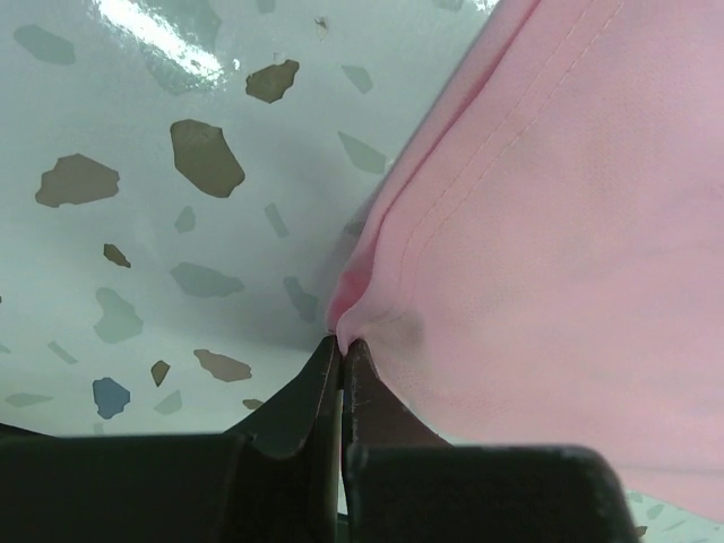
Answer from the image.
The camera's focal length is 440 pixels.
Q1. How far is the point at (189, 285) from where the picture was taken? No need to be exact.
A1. About 13 cm from the camera.

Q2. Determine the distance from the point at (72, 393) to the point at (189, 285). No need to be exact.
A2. Around 7 cm.

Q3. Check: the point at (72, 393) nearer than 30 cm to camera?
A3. Yes

